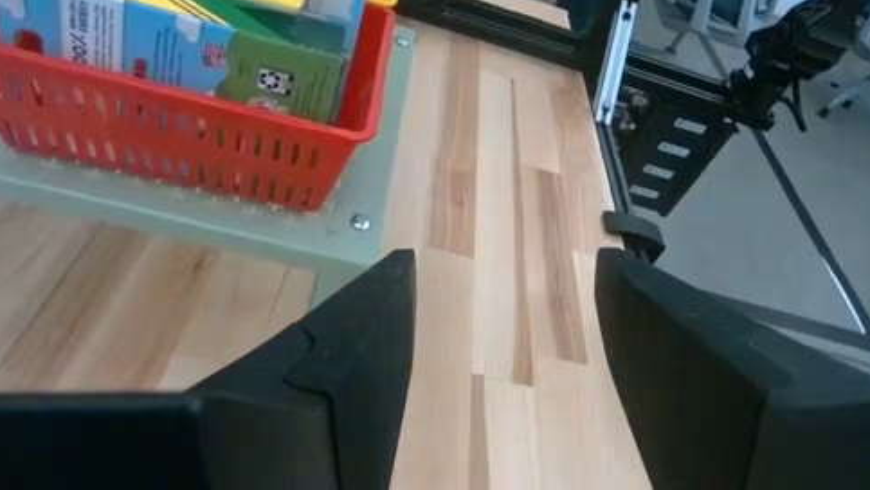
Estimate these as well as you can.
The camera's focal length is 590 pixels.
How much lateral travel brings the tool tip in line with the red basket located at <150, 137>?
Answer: Something like 12.9 cm left.
